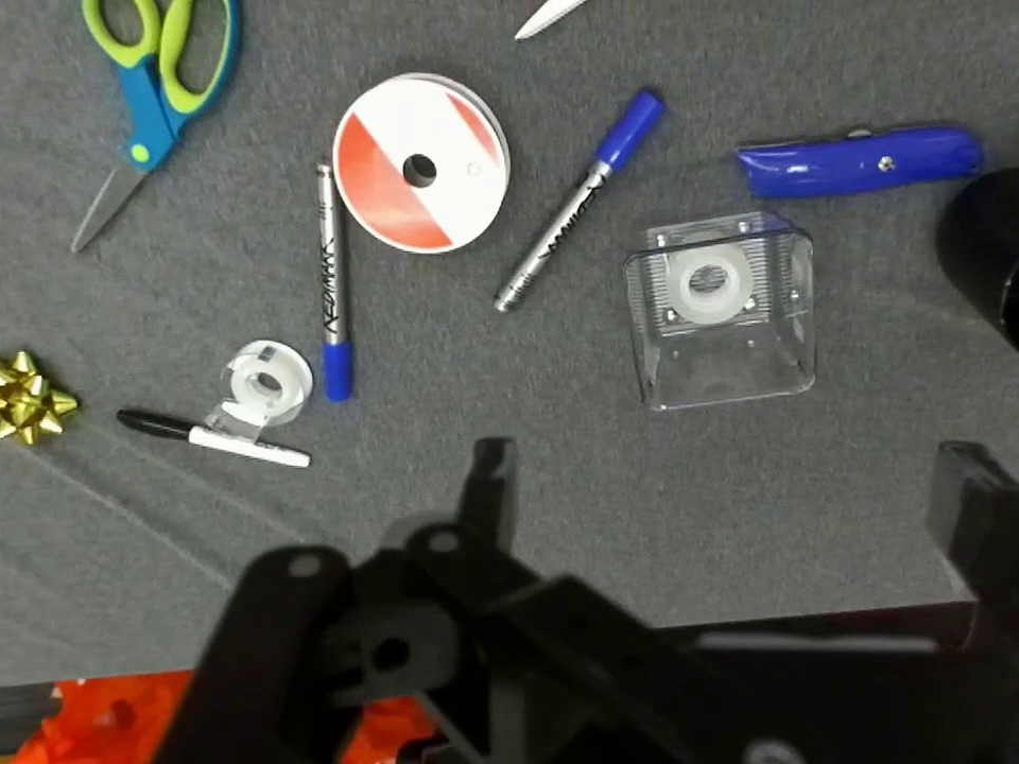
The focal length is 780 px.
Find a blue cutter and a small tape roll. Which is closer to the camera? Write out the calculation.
Blue cutter: pixel (861, 165), depth ≈ 46.2 cm
Small tape roll: pixel (270, 383), depth ≈ 57.1 cm
Depths: 46.2 < 57.1
Answer: blue cutter
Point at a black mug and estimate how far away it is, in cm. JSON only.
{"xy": [989, 255], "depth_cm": 42.1}
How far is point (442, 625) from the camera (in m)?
0.109
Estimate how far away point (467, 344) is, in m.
0.548
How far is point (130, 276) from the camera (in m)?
0.528
